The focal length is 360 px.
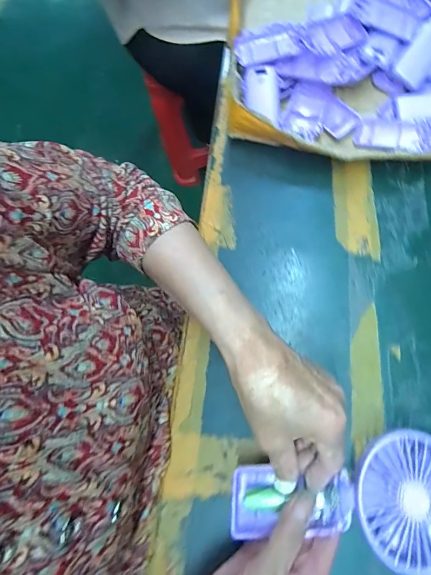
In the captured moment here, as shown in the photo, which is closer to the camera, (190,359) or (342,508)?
(342,508)

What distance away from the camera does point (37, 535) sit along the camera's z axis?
0.819 ft

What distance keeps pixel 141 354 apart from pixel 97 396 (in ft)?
0.15

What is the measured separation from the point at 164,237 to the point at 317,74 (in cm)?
28.5

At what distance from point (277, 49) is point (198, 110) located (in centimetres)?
59.7

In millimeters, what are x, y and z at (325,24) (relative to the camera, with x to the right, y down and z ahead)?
(136, -334, 371)

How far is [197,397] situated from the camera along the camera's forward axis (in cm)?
38.8

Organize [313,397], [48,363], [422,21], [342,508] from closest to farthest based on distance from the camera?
[48,363], [313,397], [342,508], [422,21]

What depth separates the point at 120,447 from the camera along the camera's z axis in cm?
29.5

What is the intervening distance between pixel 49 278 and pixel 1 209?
1.97 inches

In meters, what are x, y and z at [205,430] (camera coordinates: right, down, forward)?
(-0.001, 0.123, 0.378)

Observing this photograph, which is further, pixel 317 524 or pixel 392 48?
pixel 392 48

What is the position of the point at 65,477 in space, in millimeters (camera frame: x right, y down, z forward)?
(-79, 101, 259)

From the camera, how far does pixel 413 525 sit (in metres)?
0.29

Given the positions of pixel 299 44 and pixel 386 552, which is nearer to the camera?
pixel 386 552

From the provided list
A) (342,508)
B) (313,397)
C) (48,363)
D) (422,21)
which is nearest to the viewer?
(48,363)

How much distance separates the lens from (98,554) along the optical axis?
288mm

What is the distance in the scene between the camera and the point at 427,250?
36.2cm

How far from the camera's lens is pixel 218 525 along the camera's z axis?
362 millimetres

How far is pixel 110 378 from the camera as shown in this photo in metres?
0.28

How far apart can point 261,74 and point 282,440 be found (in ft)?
1.30

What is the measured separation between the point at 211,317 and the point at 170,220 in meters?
0.10

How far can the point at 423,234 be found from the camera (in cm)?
36.7
